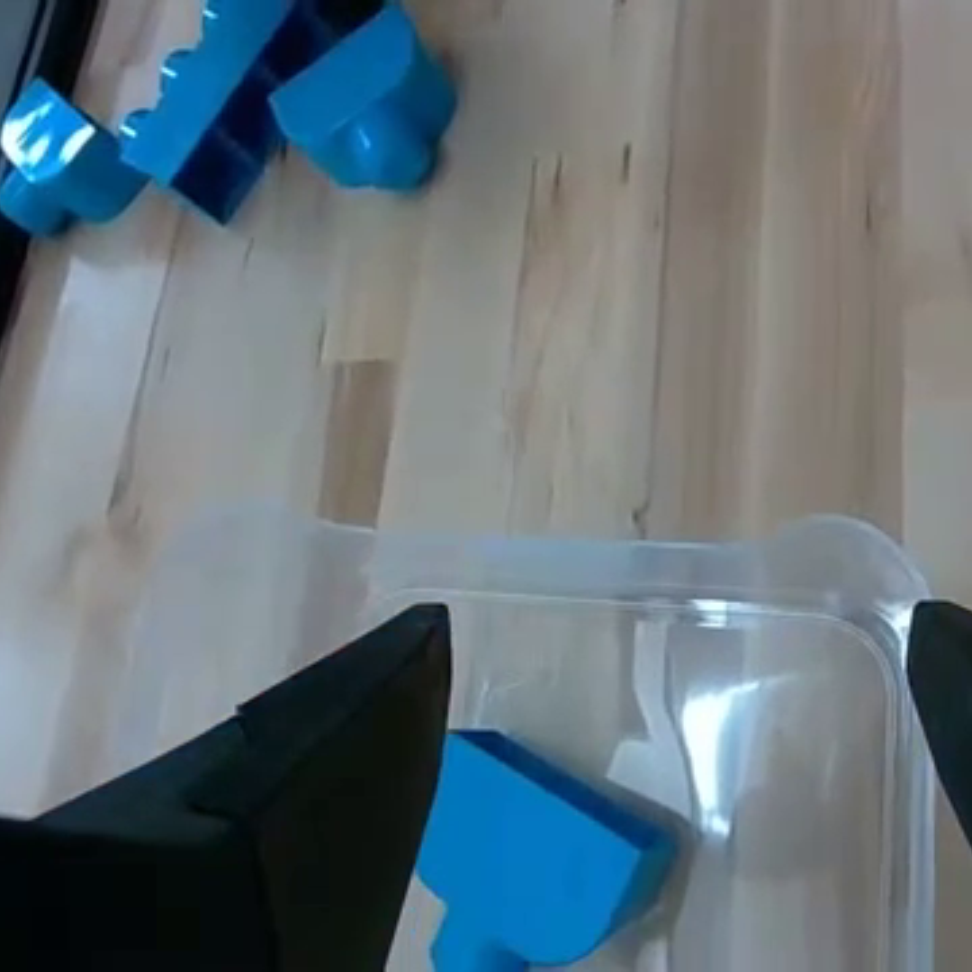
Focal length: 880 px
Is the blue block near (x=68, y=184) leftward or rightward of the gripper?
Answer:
left
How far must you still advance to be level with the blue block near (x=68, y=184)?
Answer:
12.2in
